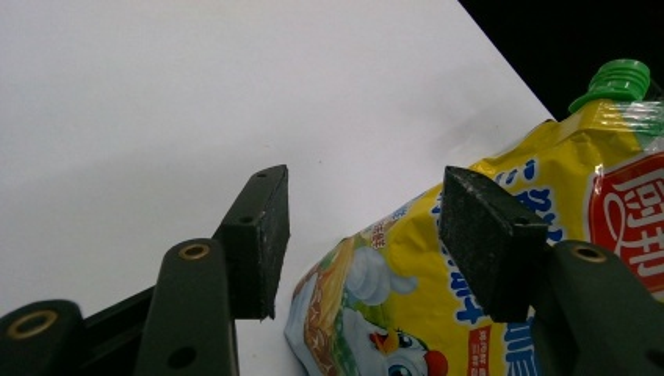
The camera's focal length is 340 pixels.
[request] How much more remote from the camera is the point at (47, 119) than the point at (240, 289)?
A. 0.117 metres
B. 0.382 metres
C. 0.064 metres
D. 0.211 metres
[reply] A. 0.117 metres
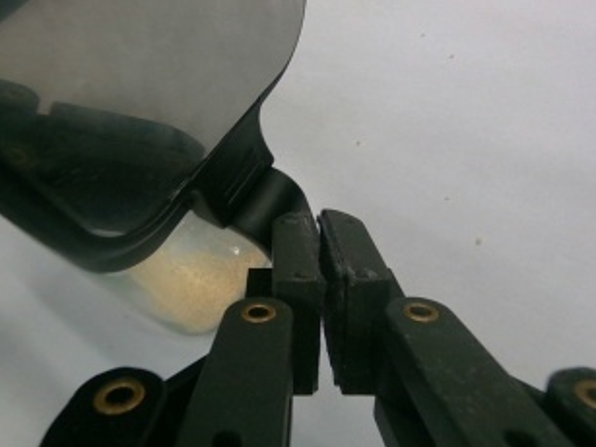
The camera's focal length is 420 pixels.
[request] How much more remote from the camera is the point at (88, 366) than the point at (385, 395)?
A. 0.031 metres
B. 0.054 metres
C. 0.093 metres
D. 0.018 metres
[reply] C. 0.093 metres
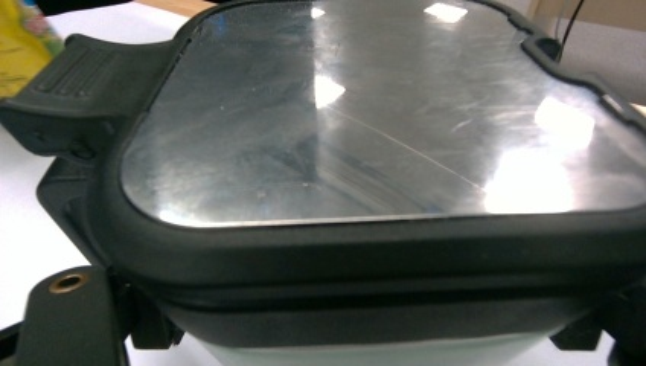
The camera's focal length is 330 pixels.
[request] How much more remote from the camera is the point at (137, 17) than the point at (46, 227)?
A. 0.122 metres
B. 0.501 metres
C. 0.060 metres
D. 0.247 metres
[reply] D. 0.247 metres
